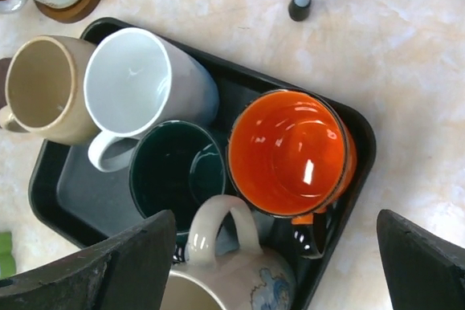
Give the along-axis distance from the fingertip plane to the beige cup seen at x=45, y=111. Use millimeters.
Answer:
Roughly 171 mm ahead of the tips.
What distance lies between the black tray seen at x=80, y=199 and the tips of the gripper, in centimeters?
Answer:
35 cm away.
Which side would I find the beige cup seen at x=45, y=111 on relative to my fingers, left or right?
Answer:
Looks like left.
